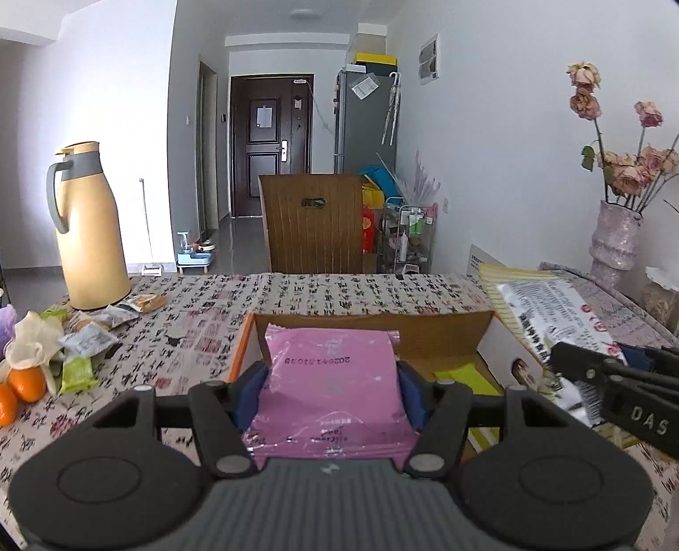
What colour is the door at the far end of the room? The door is dark brown.
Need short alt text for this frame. Gripper at a packet over a patterned dining table
Is the distance from the camera to the spot at (601, 305) smaller than the distance from the camera to the spot at (313, 202)? Yes
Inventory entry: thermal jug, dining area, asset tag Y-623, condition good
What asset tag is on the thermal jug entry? The thermal jug's asset tag is Y-623.
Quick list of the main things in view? gripper, pink packet, open box, jug, dried flowers, chair, door
